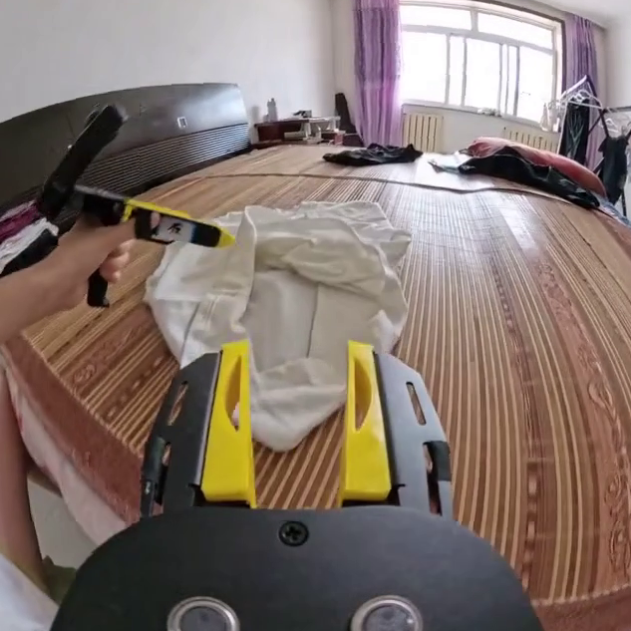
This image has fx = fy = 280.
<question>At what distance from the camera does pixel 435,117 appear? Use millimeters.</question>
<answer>about 3951 mm</answer>
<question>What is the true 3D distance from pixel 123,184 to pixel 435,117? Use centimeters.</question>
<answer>about 495.4 cm</answer>
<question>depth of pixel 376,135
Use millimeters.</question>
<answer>about 4345 mm</answer>
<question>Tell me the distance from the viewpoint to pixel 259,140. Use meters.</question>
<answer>about 2.684 m</answer>
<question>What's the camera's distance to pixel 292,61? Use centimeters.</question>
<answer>about 282.5 cm</answer>
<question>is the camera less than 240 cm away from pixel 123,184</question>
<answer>yes</answer>
